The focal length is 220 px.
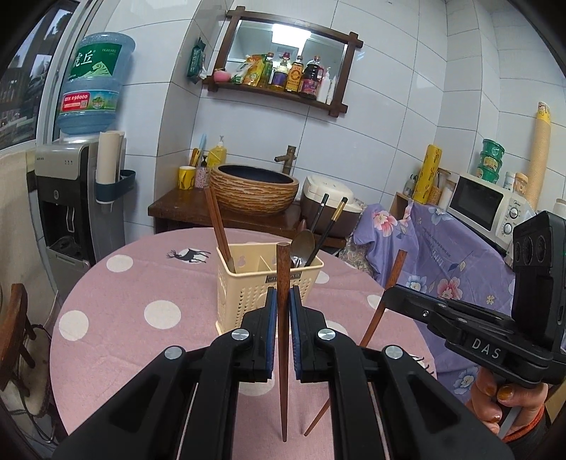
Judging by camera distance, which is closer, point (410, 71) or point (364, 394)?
point (364, 394)

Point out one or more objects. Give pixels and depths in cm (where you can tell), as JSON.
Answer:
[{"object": "water dispenser", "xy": [71, 198]}, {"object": "cream perforated utensil holder", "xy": [248, 294], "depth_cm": 26.5}, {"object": "purple flowered cloth", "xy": [442, 248], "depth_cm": 81.4}, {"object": "brown chopstick", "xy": [283, 389]}, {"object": "woven basin", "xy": [255, 188], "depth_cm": 74.9}, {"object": "pink dotted round table", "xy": [117, 318], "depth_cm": 27.3}]

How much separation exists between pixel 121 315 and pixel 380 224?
2.943 ft

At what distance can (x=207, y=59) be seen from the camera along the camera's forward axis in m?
0.781

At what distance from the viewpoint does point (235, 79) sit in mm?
828

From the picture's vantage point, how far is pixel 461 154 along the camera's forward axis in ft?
2.897

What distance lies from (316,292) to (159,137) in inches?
29.85

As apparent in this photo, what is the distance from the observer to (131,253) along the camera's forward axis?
43.7 centimetres

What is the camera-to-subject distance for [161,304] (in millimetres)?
341

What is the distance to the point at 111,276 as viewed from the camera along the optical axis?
1.149 ft

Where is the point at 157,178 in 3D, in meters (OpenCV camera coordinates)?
(-0.504, -0.238, 0.744)

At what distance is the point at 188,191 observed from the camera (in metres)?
0.941

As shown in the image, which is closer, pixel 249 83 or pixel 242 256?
pixel 242 256

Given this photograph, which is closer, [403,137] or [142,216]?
[142,216]

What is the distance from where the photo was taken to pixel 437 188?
39.95 inches

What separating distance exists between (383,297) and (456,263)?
2.849 ft

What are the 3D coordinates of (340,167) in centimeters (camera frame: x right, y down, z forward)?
(32.5, -40.1, 117.1)

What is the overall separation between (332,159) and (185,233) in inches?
35.33
